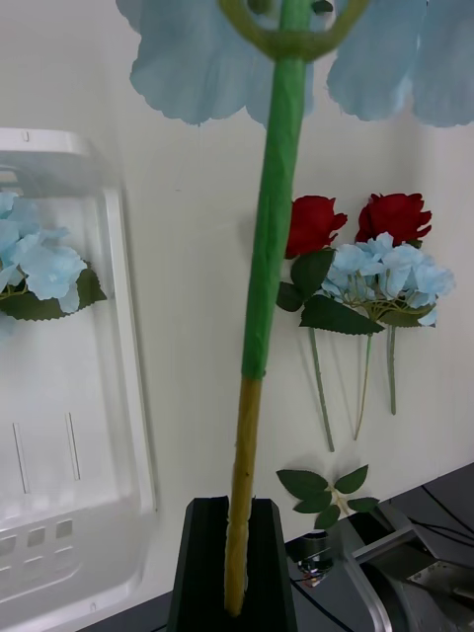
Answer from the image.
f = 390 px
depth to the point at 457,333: 0.60 meters
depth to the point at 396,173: 0.52 meters
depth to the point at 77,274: 0.31 meters
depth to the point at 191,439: 0.45 meters
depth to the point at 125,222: 0.40 meters
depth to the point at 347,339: 0.52 meters
